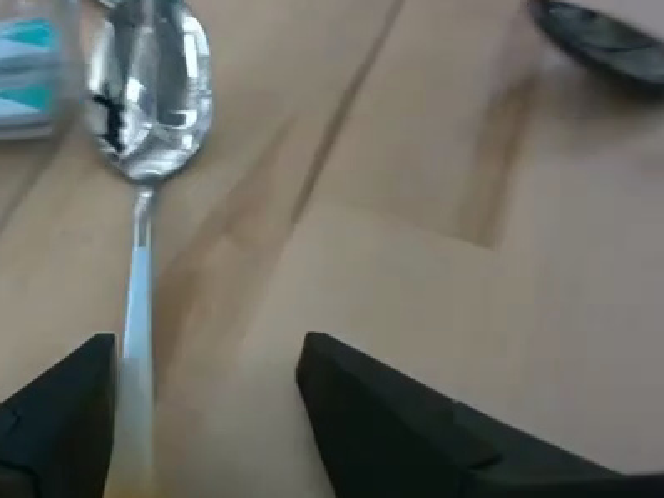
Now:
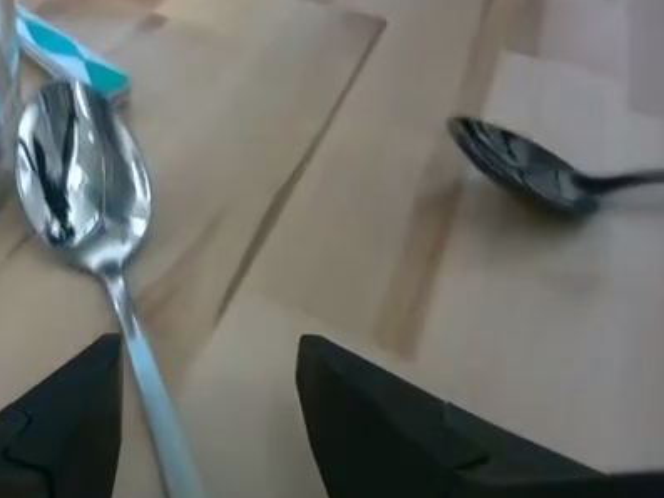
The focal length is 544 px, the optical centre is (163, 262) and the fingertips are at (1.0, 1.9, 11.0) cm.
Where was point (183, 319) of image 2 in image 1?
[259, 229]
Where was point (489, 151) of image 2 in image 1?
[571, 27]
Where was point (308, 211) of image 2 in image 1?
[376, 114]
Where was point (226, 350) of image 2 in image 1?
[300, 260]
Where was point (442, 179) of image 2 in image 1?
[517, 69]
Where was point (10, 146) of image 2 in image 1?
[74, 69]
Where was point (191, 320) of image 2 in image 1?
[266, 229]
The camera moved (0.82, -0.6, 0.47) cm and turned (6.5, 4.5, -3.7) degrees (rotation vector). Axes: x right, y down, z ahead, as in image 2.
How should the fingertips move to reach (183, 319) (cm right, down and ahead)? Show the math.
Match in image 1: (259, 229)
Lens distortion: small
Without the rotation = (259, 229) rotated by (-6.5, -4.5, 3.7) degrees = (215, 296)
Disparity in x = 215 − 183 = 32 px
Pixels from centre = 215 − 163 = 52 px
Depth = (focal length × move right − pixels from centre × move ahead) / disparity = (544 × 0.82 − 52 × 0.47) / 32 = (446.08 − 24.44) / 32 = 421.64 / 32 = 13.2 cm
Right of the camera = (x − centre x) × depth / focal length = (183 − 163) × 13.2 / 544 = 0.5 cm
Down from the camera = (y − centre y) × depth / focal length = (319 − 262) × 13.2 / 544 = 1.4 cm
From the fingertips = (right, down, depth) − fingertips = (0.5, 1.4, 13.2) − (1.0, 1.9, 11.0) = (-0.5, -0.5, 2.2) cm
Would closing now pinch that exact spot? no
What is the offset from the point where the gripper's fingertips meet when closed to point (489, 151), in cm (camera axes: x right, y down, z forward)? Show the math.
Match in image 1: (571, 27)
Lens distortion: small, but the point shifts too little to triangulate reliably
Estimated depth ≈ 14.5 cm
Right of the camera = (x − centre x) × depth / focal length = (489 − 163) × 14.5 / 544 = 8.7 cm
Down from the camera = (y − centre y) × depth / focal length = (151 − 262) × 14.5 / 544 = -3.0 cm
From the fingertips = (right, down, depth) − fingertips = (8.7, -3.0, 14.5) − (1.0, 1.9, 11.0) = (7.7, -4.9, 3.5) cm
Would closing now pinch that exact spot? no
